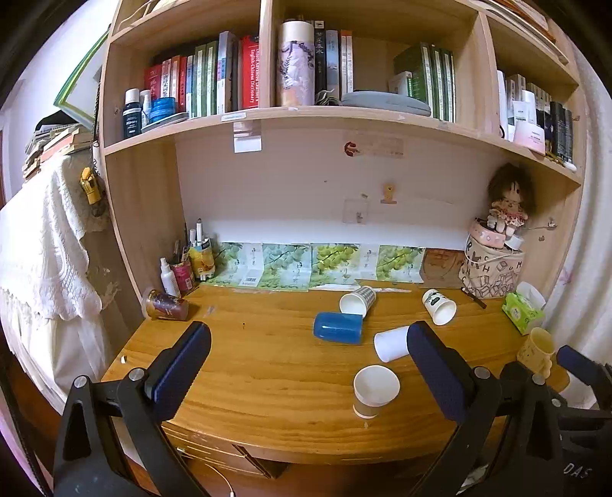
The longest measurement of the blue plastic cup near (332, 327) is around 99 mm.
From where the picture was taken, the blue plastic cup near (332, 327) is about 464 mm away.
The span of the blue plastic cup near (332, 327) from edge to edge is 61 mm.
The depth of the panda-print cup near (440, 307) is 510 mm.
